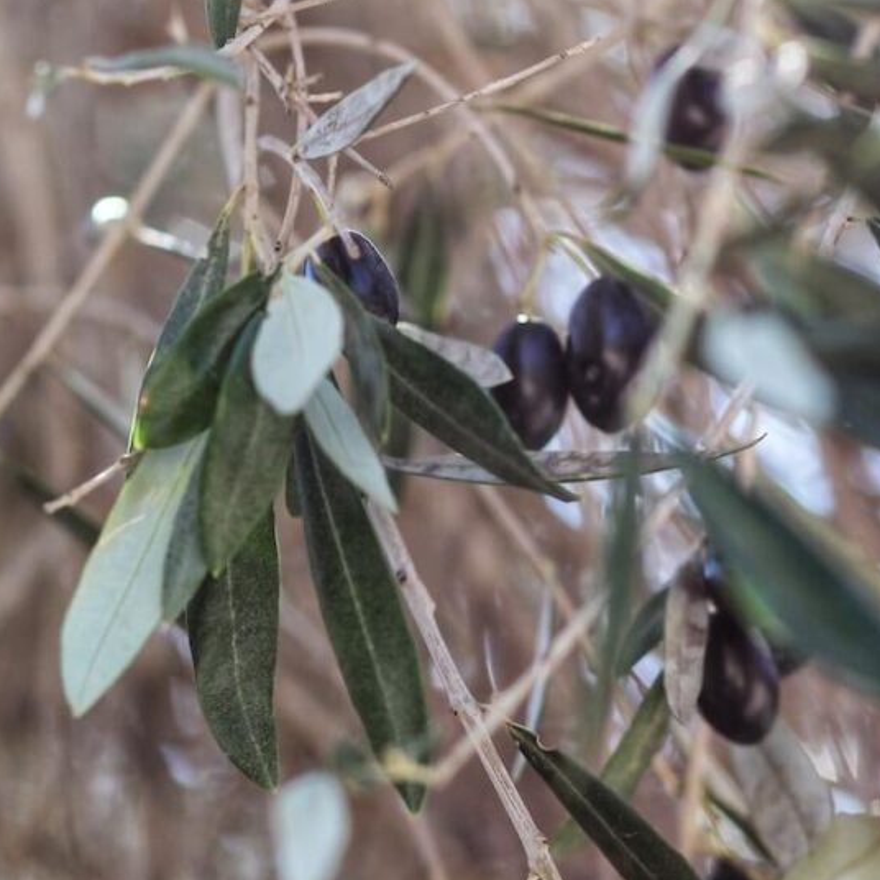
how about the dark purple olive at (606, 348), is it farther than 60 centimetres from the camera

No.

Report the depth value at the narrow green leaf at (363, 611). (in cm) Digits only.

32.8

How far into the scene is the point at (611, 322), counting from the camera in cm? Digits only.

36.1

